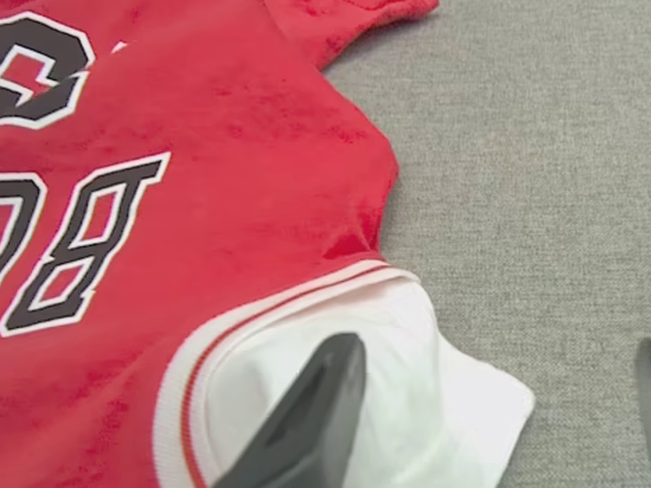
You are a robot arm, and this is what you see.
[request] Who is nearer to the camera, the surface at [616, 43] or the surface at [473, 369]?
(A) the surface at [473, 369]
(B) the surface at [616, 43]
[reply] A
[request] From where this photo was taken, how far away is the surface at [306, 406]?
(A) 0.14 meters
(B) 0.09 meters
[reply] B
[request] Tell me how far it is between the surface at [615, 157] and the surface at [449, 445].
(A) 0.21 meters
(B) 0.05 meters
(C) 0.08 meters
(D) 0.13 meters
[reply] D
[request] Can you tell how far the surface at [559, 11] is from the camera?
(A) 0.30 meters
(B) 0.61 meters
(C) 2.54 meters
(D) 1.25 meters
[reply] A
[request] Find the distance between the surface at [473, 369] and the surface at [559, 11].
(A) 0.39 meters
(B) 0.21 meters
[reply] B
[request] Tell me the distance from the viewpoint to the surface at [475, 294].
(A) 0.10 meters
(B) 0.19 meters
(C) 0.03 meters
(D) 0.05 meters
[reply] B
